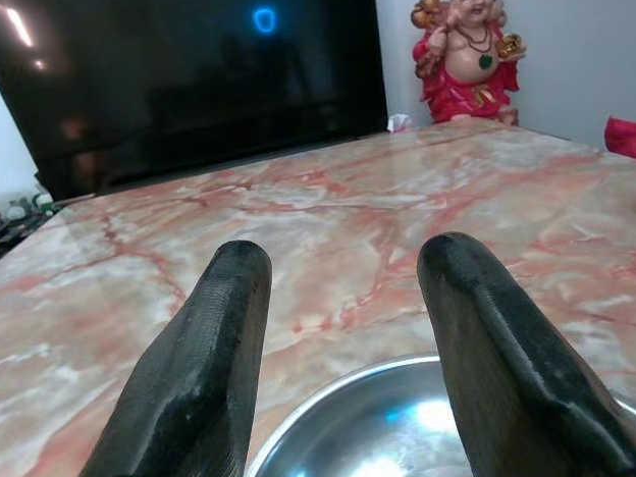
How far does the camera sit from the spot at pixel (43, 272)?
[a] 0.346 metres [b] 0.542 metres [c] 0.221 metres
b
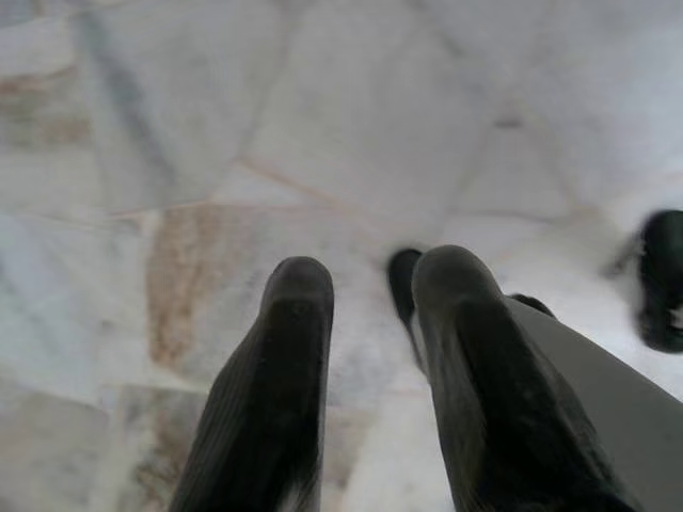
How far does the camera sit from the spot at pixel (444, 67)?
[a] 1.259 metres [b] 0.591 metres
b
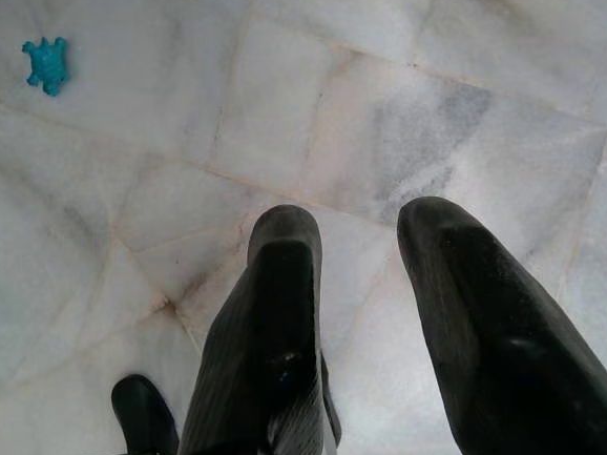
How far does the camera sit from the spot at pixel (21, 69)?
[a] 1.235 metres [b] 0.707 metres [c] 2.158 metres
b
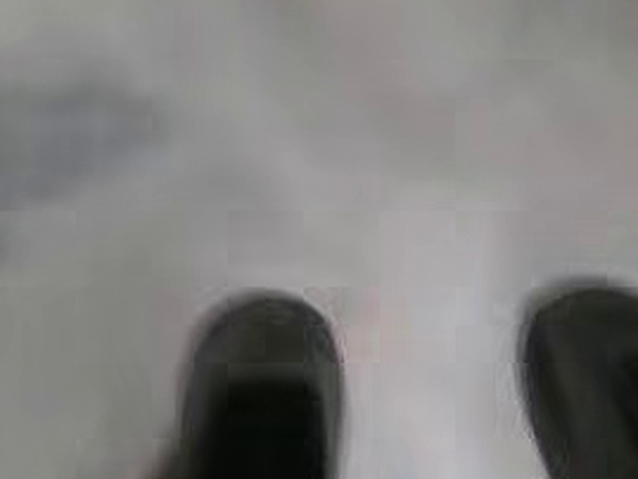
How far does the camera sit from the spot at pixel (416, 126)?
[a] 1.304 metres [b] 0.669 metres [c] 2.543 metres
b
